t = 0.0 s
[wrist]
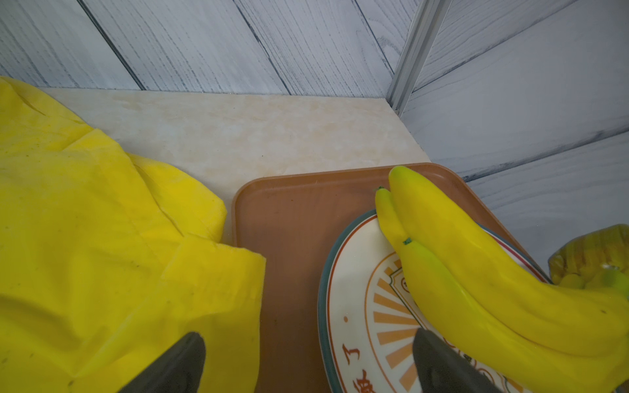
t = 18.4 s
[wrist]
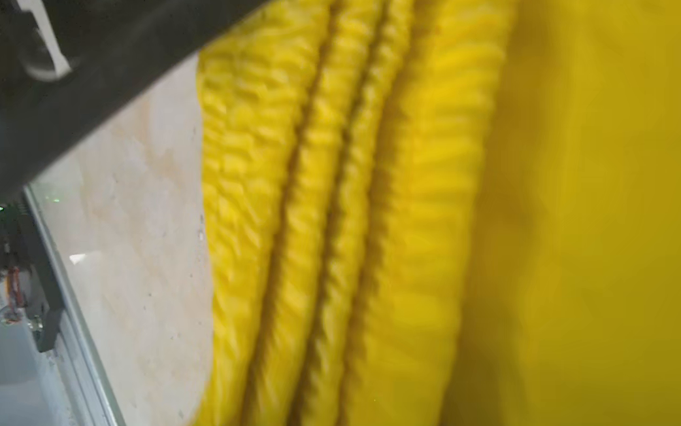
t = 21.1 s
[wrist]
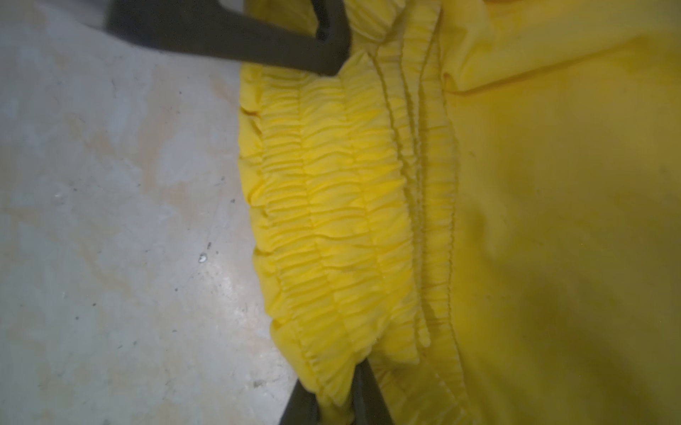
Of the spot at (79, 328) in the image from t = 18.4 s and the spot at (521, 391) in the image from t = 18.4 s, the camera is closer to the spot at (521, 391) in the image from t = 18.4 s.
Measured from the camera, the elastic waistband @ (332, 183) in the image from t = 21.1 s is 8 cm away.
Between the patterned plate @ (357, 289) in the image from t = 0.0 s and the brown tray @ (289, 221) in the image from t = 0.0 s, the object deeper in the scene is the brown tray.
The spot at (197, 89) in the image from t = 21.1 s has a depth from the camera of 13 cm.
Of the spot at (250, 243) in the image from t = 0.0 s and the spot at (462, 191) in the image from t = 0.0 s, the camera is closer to the spot at (250, 243) in the image from t = 0.0 s.
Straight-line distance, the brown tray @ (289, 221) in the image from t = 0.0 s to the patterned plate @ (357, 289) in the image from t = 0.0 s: 8 cm.
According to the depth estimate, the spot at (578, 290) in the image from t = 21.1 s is 10 cm from the camera.
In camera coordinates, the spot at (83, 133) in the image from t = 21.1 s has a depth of 13 cm.
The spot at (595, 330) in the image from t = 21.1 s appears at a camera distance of 10 cm.
